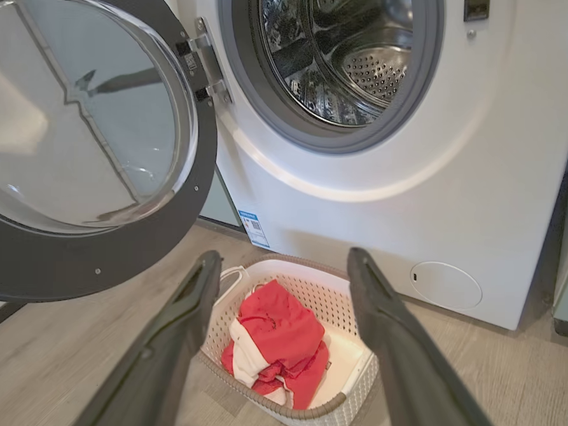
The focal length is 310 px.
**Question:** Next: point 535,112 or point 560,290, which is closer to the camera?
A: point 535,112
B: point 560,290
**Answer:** A: point 535,112

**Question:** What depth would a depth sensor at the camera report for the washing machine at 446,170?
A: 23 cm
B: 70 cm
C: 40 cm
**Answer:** C: 40 cm

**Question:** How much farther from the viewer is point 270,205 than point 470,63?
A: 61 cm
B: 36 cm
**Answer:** B: 36 cm

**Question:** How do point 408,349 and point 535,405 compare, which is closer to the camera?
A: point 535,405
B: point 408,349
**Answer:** B: point 408,349

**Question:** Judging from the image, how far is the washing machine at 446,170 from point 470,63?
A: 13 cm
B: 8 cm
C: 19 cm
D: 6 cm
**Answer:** A: 13 cm

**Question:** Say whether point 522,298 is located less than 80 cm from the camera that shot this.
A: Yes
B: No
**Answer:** A: Yes

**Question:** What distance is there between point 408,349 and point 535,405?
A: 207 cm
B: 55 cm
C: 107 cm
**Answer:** B: 55 cm

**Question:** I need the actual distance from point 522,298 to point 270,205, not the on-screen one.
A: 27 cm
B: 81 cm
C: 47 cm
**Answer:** C: 47 cm

